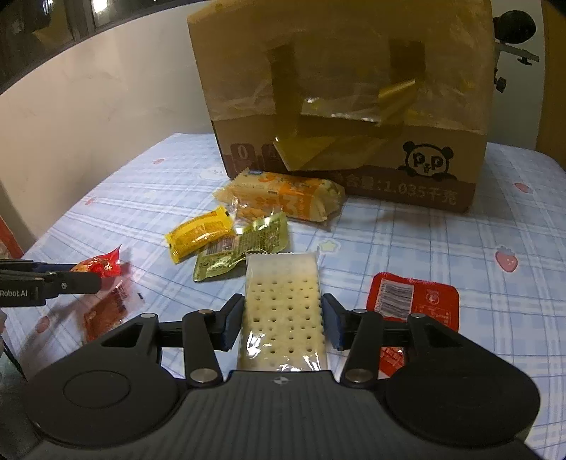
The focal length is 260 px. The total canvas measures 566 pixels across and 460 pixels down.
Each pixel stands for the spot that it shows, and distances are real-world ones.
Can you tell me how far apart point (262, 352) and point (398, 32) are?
22.9cm

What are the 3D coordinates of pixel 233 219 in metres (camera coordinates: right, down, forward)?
(-0.048, -0.013, 0.265)

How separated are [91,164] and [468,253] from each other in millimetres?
1277

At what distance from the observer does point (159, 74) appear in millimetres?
899

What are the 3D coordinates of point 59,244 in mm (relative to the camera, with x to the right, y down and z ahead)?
(-352, 18, 312)

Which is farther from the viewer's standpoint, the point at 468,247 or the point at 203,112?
the point at 203,112

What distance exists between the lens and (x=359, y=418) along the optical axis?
4.2cm

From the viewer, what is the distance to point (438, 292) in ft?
0.52

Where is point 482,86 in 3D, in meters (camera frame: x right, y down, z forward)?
(0.156, -0.113, 0.136)

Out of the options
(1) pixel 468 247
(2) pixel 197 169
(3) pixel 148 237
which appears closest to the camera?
(1) pixel 468 247

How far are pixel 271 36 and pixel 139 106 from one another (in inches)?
40.11

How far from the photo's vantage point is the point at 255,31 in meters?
0.19

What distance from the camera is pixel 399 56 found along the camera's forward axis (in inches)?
6.14

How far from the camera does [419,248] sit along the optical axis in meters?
0.20

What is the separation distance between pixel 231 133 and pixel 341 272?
7.96 inches

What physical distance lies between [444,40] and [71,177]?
1303 mm

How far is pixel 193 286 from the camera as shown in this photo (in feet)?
0.68

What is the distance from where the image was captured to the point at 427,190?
22.1 centimetres

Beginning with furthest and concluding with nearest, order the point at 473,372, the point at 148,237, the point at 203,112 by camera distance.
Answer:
the point at 203,112
the point at 148,237
the point at 473,372

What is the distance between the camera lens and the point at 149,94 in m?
0.93

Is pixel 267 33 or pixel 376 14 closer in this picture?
pixel 376 14

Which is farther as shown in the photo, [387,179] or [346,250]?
[387,179]

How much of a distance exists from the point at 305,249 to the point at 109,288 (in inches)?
7.54
